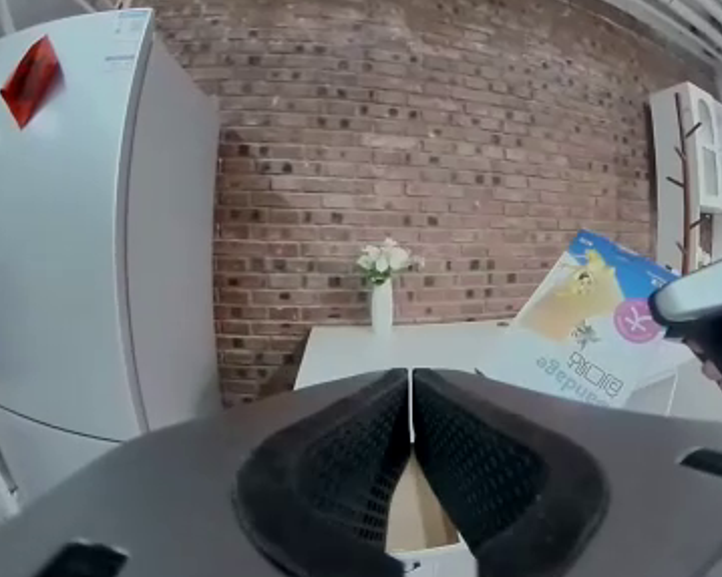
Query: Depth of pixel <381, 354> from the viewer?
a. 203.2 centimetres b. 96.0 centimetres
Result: b.
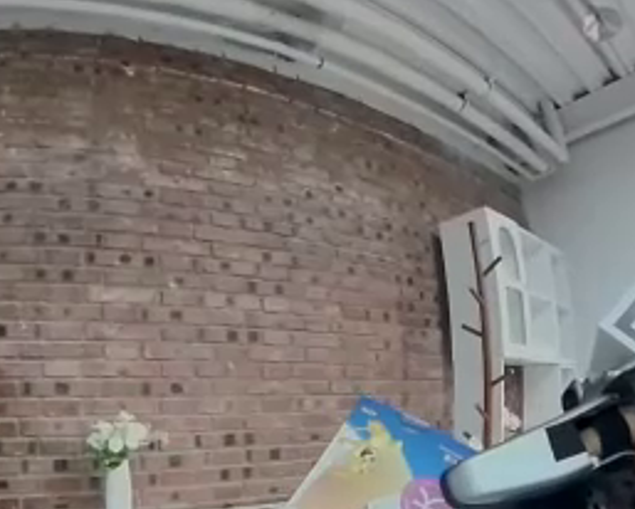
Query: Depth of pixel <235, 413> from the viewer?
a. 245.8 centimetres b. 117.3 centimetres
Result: b.
